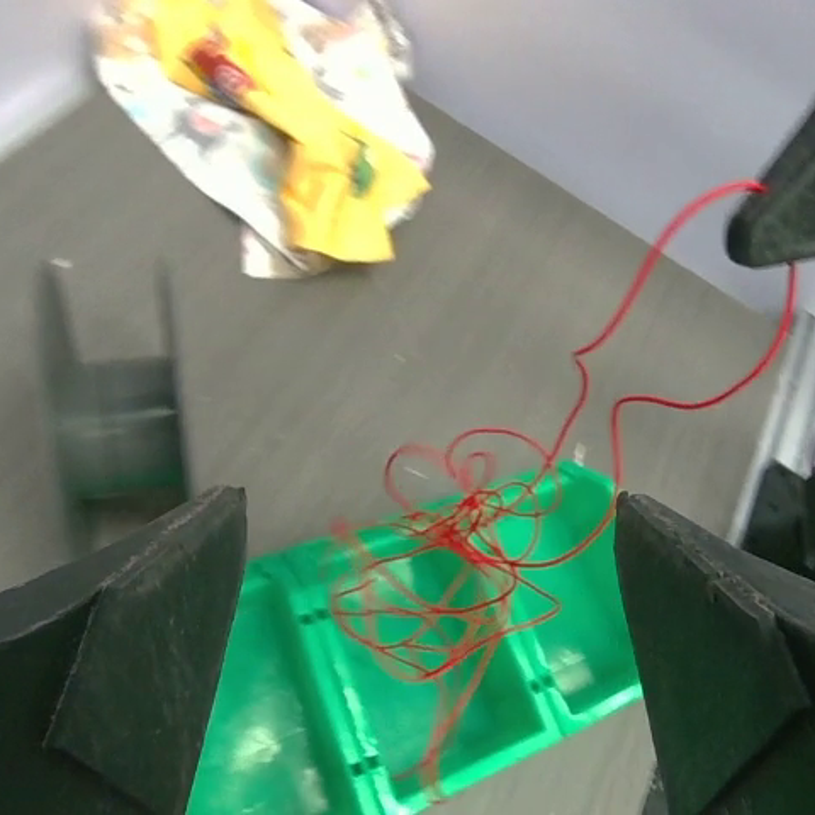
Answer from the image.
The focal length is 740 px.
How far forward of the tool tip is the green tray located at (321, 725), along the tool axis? It's 58 millimetres.
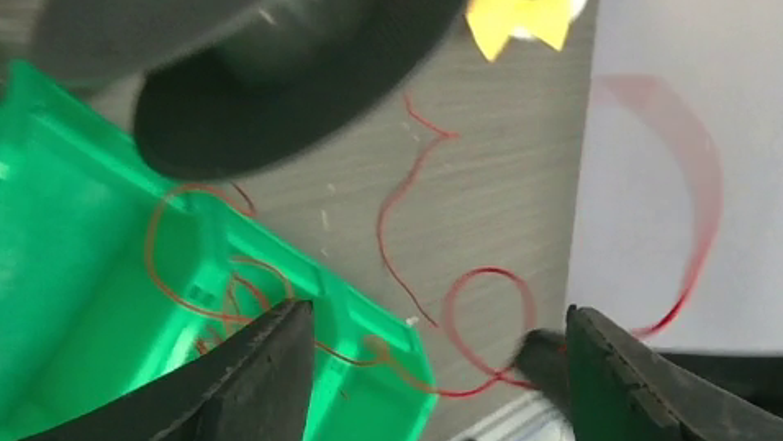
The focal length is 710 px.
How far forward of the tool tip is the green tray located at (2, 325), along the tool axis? It's 115 millimetres.
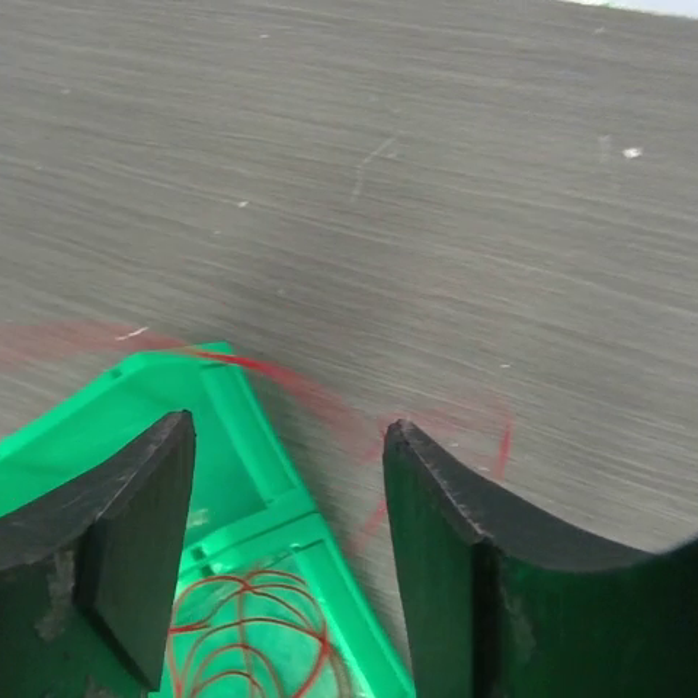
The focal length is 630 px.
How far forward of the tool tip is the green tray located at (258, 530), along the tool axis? It's 61 millimetres.
